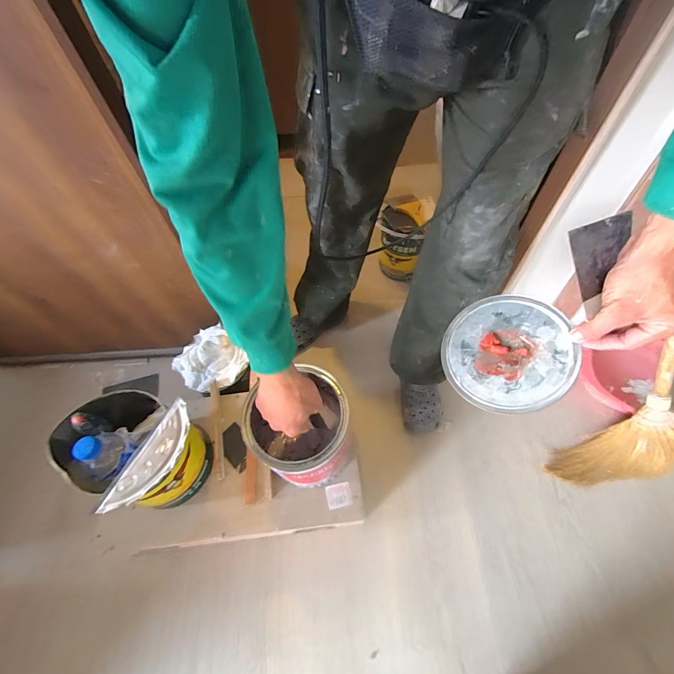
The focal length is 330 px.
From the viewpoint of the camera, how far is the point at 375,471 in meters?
0.831

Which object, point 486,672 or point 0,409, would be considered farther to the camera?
point 0,409

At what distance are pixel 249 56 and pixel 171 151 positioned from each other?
0.094 meters

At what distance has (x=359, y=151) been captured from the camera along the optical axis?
1.770ft

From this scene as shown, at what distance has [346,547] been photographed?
2.456ft

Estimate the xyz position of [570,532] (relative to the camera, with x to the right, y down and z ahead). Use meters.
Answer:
(0.536, 0.448, 0.758)

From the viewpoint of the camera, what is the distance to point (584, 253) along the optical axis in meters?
0.339

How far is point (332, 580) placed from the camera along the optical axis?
718 mm

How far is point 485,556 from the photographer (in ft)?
2.435

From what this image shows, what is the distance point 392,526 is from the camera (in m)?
0.772

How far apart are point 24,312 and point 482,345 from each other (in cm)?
111.1

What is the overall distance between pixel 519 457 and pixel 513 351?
56.8cm

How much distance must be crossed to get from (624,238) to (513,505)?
0.677 metres

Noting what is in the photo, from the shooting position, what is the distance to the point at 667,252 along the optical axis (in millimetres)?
307

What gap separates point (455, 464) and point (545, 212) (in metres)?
0.605

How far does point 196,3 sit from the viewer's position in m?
0.196

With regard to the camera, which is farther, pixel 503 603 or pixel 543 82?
pixel 503 603

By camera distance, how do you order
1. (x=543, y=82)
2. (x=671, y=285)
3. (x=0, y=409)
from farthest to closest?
(x=0, y=409), (x=543, y=82), (x=671, y=285)

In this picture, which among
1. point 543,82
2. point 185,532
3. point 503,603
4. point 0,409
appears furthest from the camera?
point 0,409

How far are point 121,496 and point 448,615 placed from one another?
69.3 cm

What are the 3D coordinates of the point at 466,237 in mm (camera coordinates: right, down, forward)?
(218, -169, 559)

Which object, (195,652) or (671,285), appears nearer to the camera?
(671,285)

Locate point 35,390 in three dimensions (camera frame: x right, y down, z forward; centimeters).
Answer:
(-92.1, 16.3, 101.1)
